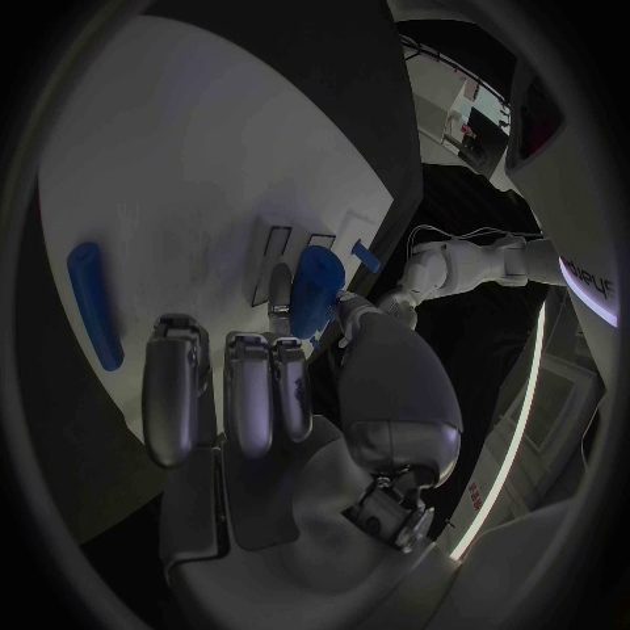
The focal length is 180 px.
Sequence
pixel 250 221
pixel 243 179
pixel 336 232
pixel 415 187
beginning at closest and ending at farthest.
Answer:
1. pixel 243 179
2. pixel 250 221
3. pixel 336 232
4. pixel 415 187

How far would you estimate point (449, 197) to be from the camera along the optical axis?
2.776 feet

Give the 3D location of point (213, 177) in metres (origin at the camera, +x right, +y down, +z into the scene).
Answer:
(-0.046, -0.052, 0.068)

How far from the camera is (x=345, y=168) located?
138 mm

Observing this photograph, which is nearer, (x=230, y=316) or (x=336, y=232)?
(x=230, y=316)

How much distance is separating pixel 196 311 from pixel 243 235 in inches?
2.03

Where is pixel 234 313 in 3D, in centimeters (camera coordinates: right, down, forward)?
(-6.3, -0.1, 13.8)

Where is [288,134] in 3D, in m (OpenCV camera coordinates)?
(-0.013, -0.084, 0.082)

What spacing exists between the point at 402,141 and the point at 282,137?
20.7 cm

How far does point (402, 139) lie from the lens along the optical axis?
0.178 meters

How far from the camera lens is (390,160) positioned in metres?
0.189

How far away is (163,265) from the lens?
0.231ft

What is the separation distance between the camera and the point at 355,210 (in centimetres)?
19.6

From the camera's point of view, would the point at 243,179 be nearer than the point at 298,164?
Yes

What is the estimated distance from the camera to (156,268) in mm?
68

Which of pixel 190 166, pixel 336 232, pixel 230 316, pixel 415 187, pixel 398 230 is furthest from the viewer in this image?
pixel 398 230

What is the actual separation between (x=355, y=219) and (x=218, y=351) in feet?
0.615

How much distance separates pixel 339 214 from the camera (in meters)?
0.175

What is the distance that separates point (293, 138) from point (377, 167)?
140 mm

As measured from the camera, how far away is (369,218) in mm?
243

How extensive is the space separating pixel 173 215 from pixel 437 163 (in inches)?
60.24

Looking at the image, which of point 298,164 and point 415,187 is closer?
point 298,164
